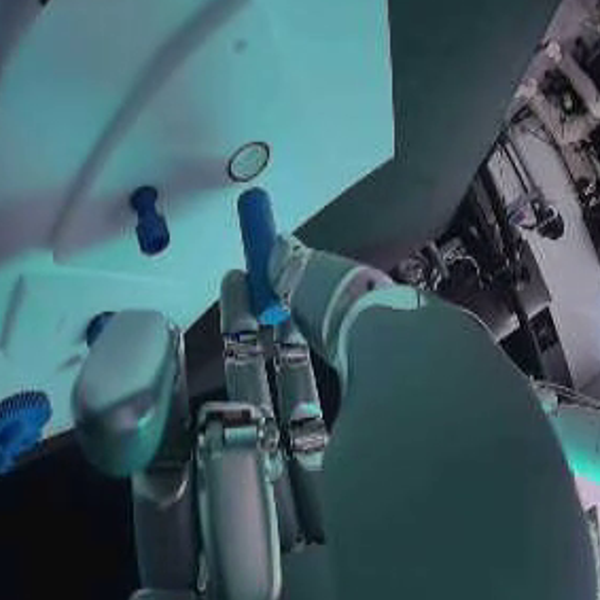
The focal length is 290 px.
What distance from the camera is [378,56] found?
4.87 inches

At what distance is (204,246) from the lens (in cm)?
17.9

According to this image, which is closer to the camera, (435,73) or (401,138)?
(435,73)

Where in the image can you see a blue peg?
(257, 249)

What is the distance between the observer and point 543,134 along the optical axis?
1843mm

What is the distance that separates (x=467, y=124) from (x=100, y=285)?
301 millimetres

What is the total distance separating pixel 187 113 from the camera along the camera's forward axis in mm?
98

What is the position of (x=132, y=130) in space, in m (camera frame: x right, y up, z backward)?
(-0.060, 0.050, -0.089)

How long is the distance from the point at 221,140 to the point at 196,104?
0.072 ft

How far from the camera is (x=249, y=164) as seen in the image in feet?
0.460

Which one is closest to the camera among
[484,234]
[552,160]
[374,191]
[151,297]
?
[151,297]

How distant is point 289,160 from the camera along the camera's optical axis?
15.8 cm

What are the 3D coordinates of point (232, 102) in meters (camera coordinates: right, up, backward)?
(-0.028, 0.063, -0.106)

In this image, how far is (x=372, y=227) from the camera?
13.46 inches

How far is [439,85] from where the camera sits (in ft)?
0.540

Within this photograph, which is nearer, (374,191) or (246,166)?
(246,166)

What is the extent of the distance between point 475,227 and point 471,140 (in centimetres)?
31.8

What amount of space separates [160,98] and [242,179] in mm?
63
